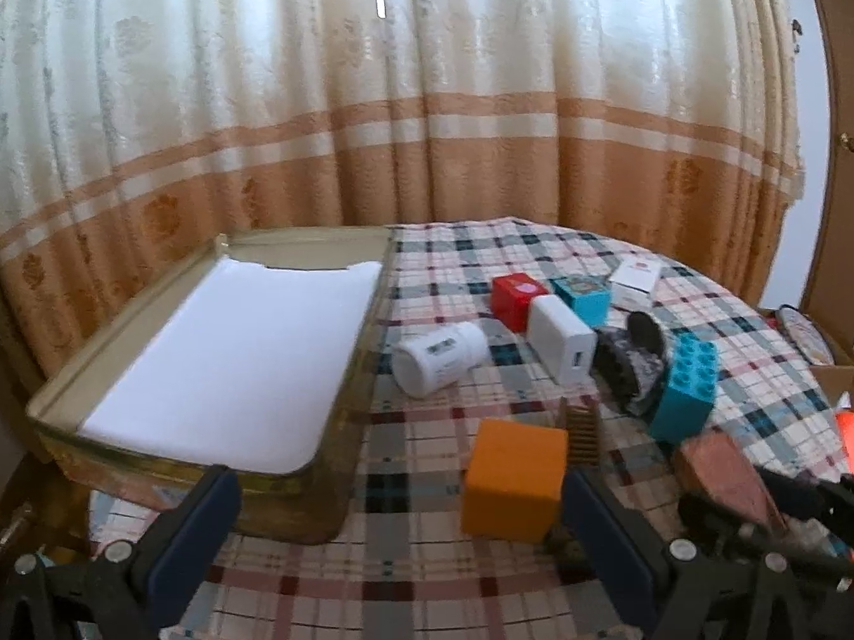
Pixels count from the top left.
### Suppose a cable pulls the orange cube-shaped block at 518,463 and the white pill bottle at 430,360 toward the lens at the same speed. Does the white pill bottle at 430,360 arrive first?
no

### Suppose a depth-based mist overlay is applied to the picture. Which of the white pill bottle at 430,360 or the orange cube-shaped block at 518,463 would be hidden more by the mist?
the white pill bottle

